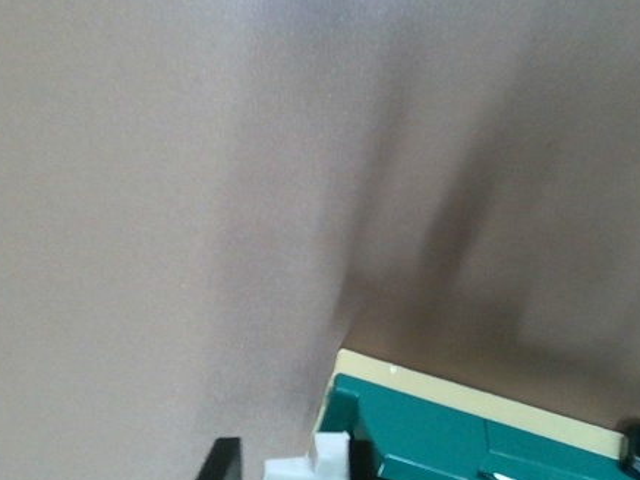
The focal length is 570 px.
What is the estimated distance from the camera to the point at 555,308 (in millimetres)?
183

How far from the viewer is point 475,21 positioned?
15.9 cm

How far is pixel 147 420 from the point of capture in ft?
0.732

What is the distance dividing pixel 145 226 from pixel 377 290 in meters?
0.082

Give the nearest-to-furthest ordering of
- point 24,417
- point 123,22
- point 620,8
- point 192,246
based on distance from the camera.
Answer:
1. point 620,8
2. point 123,22
3. point 192,246
4. point 24,417

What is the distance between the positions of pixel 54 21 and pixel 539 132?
149 mm

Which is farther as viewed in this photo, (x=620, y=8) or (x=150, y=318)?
(x=150, y=318)

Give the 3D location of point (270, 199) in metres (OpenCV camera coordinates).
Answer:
(-0.016, -0.013, 0.185)

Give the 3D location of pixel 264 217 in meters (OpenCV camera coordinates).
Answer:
(-0.018, -0.007, 0.187)

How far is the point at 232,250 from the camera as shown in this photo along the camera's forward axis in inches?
7.60

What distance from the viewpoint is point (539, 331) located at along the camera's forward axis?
18.6 centimetres

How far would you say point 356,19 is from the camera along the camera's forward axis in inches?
6.44

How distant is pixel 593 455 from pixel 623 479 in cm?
1.0

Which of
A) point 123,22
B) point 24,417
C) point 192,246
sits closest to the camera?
point 123,22

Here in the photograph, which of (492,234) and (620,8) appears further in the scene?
(492,234)

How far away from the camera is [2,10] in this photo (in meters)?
0.178

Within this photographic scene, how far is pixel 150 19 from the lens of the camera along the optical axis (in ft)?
0.565

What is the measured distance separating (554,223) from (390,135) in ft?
0.189

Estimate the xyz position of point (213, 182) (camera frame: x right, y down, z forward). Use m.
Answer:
(-0.035, -0.019, 0.186)

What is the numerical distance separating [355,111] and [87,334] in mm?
130

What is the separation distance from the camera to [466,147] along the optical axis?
6.71 inches

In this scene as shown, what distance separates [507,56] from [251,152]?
81 millimetres

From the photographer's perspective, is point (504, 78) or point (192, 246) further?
point (192, 246)
